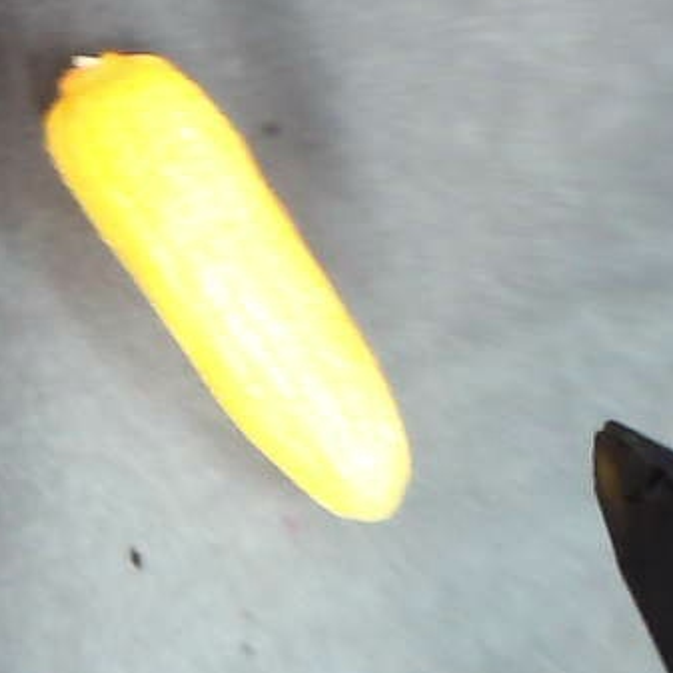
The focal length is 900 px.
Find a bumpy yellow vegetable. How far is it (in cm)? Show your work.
Pixel: (164, 176)
Edge pixels: (86, 59), (390, 514)
Span in pixels = √((390 − 86)² + (514 − 59)²) = 547 px
True span ≈ 13.6 cm
Depth = focal length × true span ÷ span in pixels = 900 × 13.6 ÷ 547 = 22.4 cm
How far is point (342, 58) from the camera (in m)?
0.270
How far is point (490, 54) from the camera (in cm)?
28.7
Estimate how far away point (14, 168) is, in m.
0.237
